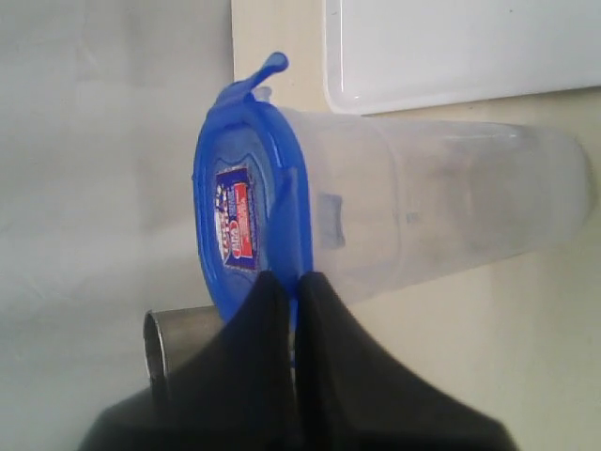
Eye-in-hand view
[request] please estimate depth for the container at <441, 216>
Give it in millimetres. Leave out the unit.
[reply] 179
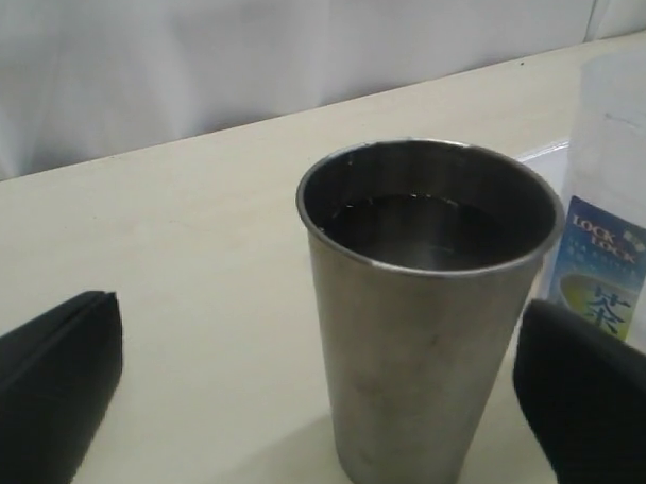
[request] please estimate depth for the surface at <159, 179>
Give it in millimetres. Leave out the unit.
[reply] 485
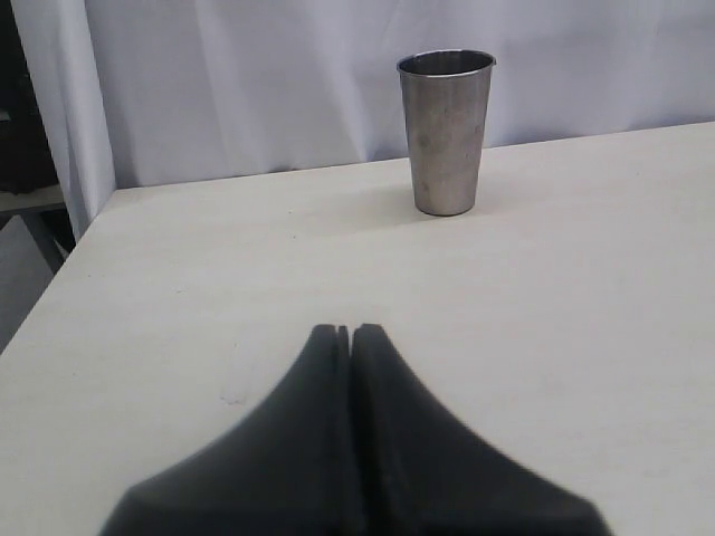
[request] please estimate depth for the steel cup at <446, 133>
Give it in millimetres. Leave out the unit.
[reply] 496
